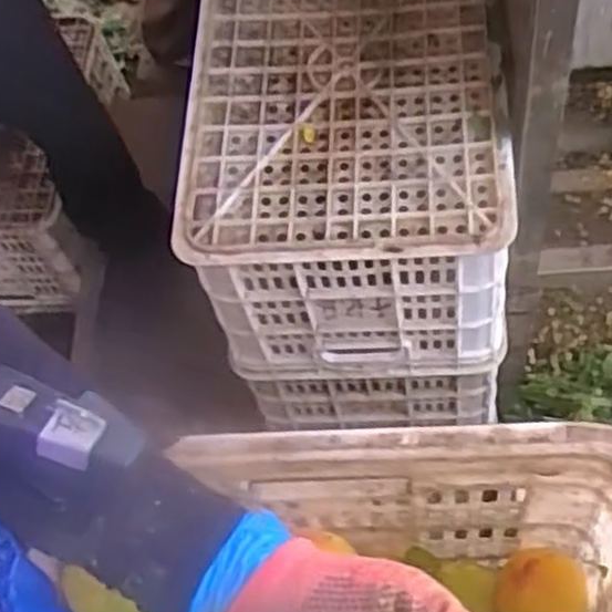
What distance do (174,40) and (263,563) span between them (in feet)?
4.645

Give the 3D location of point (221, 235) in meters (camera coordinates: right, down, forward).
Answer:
(-0.085, -0.071, 0.893)

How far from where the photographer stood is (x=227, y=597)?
359 mm

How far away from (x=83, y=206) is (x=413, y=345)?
0.714 metres

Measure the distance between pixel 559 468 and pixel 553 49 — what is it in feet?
1.726

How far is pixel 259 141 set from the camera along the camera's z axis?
0.940m

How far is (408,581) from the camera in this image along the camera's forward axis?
344 millimetres

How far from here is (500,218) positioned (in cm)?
83.4

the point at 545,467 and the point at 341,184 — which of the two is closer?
the point at 545,467

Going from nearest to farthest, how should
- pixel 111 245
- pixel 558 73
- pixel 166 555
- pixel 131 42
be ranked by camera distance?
pixel 166 555
pixel 558 73
pixel 111 245
pixel 131 42

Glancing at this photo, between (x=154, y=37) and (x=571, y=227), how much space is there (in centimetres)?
87.8

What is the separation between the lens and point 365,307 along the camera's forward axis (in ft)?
3.101

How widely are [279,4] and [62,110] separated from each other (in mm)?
396

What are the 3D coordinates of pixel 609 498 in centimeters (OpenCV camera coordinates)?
(16.6, 10.5, 45.4)

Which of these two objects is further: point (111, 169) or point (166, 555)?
point (111, 169)

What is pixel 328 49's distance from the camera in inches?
39.29

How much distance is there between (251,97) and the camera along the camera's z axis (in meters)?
0.968

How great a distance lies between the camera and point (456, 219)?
2.770ft

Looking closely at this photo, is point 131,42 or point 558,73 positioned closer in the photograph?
point 558,73

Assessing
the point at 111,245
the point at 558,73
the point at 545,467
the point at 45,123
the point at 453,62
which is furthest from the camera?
the point at 111,245

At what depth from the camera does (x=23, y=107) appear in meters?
1.301

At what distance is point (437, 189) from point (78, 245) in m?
0.848

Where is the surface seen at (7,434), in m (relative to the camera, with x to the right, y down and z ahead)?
(-0.115, 0.050, 0.342)
